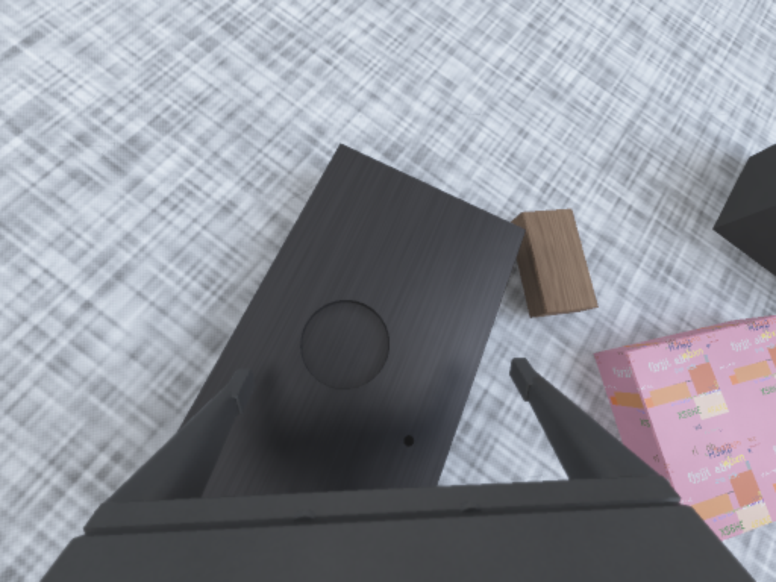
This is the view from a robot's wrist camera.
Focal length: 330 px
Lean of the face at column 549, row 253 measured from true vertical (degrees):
90
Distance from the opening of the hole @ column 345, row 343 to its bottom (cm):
0.6
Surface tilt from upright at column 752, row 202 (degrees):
0
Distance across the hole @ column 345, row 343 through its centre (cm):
4.1
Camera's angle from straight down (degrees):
15
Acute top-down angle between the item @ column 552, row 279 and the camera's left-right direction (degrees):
82
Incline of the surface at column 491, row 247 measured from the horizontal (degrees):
0
